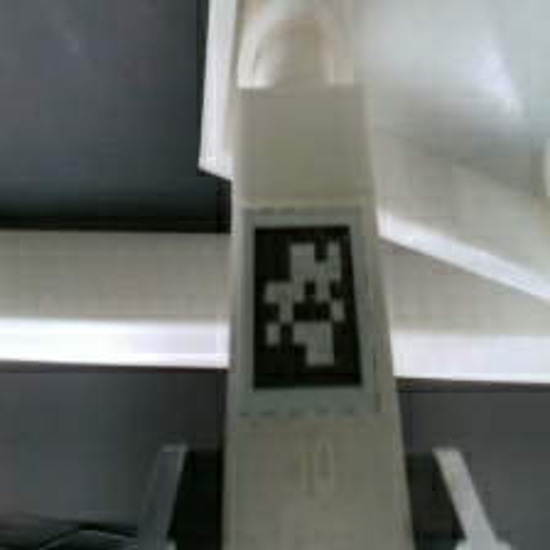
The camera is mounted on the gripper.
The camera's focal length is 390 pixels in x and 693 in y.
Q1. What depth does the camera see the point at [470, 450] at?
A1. Approximately 26.8 cm

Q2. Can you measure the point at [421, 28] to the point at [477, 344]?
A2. Approximately 8.0 cm

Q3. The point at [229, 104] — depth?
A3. Approximately 11.2 cm

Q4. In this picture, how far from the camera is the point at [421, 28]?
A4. Approximately 13.0 cm

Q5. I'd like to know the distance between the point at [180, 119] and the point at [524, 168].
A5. Approximately 13.6 cm

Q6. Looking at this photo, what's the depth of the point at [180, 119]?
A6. Approximately 15.5 cm

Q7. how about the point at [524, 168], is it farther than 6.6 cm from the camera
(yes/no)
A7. Yes

